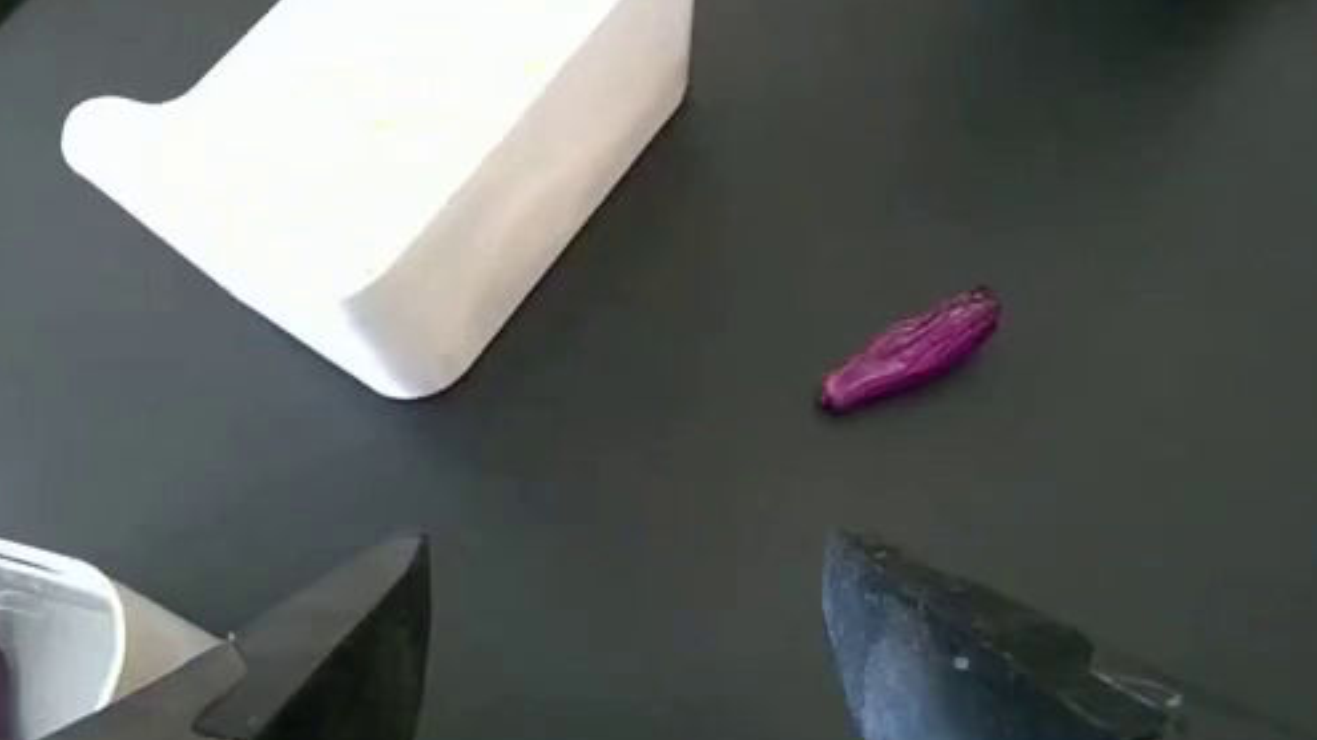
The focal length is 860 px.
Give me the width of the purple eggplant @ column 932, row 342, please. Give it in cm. 2.0 cm
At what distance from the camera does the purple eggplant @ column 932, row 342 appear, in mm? 264 mm
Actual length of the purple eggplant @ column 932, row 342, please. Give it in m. 0.061 m
